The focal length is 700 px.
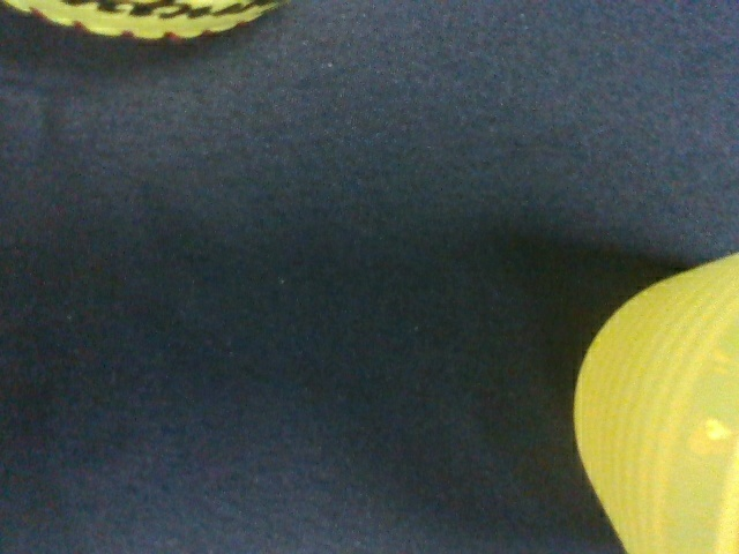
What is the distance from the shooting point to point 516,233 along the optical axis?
0.146 m

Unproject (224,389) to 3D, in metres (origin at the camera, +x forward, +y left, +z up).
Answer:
(0.146, 0.030, -0.023)

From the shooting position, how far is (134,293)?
0.481 feet

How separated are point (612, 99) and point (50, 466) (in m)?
0.139

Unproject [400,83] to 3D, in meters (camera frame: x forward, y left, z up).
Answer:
(0.146, -0.006, 0.040)

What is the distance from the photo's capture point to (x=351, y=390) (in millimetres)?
146

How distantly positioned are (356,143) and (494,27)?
0.122ft

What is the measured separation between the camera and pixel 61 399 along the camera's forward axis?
14.7 cm

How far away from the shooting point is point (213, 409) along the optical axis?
146 mm

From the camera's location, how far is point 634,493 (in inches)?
3.55

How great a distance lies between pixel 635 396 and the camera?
0.096 m

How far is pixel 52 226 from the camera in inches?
5.78

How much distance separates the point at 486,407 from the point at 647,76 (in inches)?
2.98

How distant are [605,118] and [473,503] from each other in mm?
84

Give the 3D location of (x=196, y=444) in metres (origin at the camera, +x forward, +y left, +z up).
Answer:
(0.146, 0.036, -0.035)

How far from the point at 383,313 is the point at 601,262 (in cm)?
4.6

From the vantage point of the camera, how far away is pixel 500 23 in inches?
5.75

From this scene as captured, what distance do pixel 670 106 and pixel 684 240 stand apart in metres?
0.028
